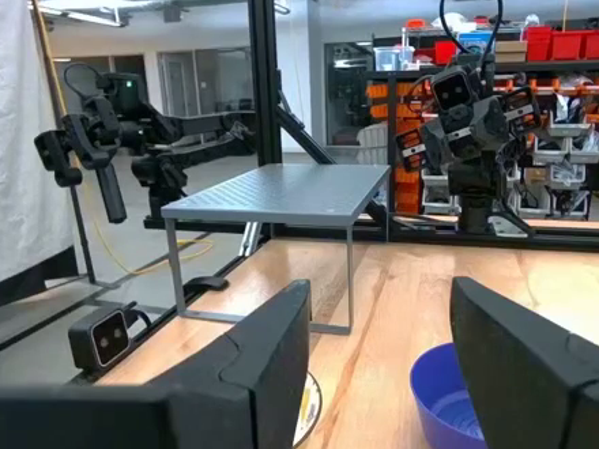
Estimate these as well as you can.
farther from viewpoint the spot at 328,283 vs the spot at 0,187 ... spot at 0,187
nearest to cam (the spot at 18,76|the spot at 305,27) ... spot at 18,76
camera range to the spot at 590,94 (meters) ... 2.32
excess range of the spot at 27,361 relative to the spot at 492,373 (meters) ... 2.15
